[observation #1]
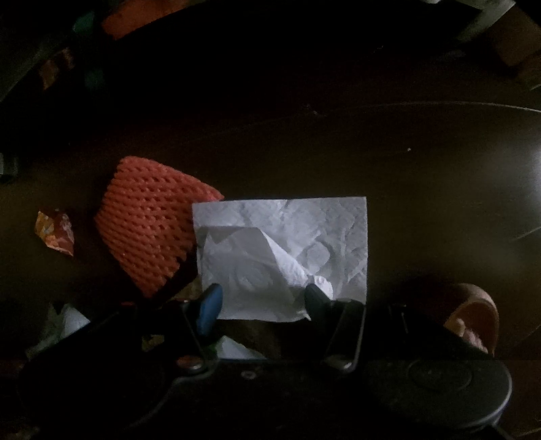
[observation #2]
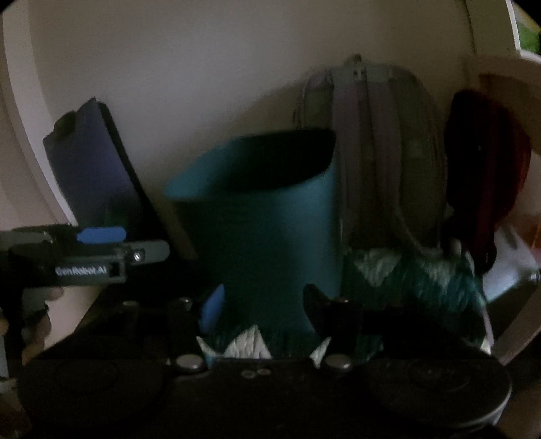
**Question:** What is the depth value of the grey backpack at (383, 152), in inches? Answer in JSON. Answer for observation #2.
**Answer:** {"estimate_in": 17.6}

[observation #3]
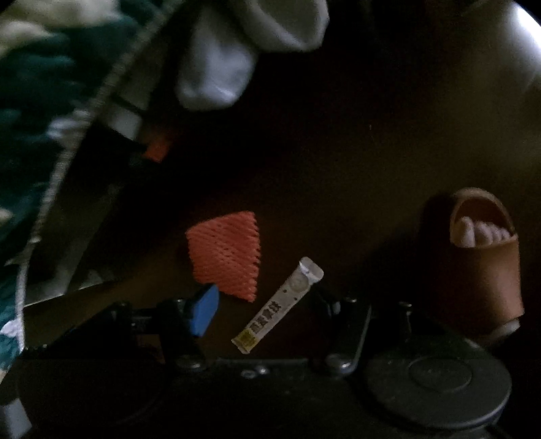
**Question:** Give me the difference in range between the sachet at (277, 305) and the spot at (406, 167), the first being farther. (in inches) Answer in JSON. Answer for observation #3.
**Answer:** {"estimate_in": 1.9}

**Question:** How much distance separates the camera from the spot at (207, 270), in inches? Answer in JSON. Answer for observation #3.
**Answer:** {"estimate_in": 10.9}

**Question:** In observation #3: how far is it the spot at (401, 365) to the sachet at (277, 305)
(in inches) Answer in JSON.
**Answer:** {"estimate_in": 8.7}

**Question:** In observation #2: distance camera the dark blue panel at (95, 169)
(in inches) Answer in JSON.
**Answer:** {"estimate_in": 33.7}

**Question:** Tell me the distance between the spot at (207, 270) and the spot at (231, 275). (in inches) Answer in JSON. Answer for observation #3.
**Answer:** {"estimate_in": 1.2}

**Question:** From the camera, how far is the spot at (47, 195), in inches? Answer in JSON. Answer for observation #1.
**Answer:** {"estimate_in": 7.8}

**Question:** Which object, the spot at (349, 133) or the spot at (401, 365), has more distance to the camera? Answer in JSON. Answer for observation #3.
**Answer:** {"estimate": "spot at (349, 133)"}

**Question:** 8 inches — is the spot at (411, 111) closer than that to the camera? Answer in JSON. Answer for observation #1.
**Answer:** {"estimate": true}

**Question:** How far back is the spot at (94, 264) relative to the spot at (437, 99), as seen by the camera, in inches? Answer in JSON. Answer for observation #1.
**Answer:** {"estimate_in": 2.7}

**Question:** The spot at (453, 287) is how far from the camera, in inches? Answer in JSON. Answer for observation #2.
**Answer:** {"estimate_in": 14.9}

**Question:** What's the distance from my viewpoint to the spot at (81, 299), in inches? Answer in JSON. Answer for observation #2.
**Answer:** {"estimate_in": 45.1}

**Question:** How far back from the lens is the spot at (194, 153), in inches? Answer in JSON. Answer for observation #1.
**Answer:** {"estimate_in": 6.4}

